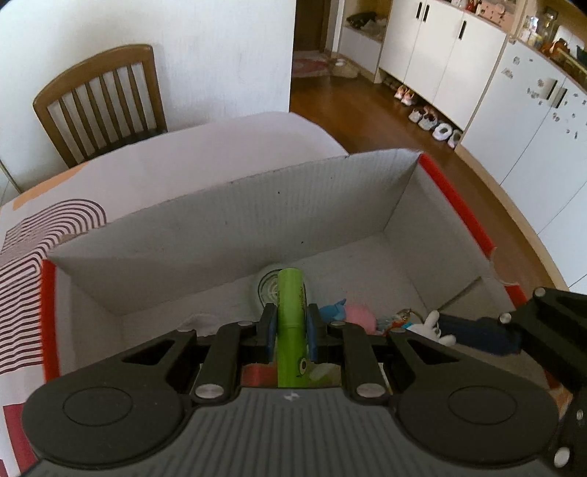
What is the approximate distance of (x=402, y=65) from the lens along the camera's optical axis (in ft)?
5.576

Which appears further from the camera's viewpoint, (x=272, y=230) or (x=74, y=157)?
(x=74, y=157)

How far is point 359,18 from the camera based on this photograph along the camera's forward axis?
190.8 cm

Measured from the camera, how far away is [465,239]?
0.165m

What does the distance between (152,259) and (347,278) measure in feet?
0.543

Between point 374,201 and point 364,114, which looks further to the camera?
point 364,114

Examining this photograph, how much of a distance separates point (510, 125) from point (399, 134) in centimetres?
79.3

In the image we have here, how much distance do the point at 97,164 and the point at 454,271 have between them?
0.446 meters

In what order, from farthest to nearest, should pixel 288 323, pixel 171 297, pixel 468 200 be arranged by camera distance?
pixel 468 200, pixel 171 297, pixel 288 323

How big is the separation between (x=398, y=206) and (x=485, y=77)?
1.709 m

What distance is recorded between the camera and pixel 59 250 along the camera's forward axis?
0.125m

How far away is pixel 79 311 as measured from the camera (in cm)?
14.3

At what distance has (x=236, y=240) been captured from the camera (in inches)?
7.76

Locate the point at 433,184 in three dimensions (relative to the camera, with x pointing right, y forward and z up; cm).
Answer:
(10.7, 18.2, 4.5)

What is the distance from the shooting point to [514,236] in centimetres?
126.2

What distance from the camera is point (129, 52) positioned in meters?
0.602

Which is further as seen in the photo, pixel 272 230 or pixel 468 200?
pixel 468 200

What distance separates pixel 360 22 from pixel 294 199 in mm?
2788

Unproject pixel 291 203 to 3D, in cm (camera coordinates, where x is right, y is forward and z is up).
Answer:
(0.0, 18.9, 2.9)

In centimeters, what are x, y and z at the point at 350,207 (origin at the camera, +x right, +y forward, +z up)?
(4.8, 21.8, 3.0)

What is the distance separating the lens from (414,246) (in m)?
0.228

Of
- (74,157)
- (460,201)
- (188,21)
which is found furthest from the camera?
(74,157)

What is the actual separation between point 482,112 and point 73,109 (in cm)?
209.5
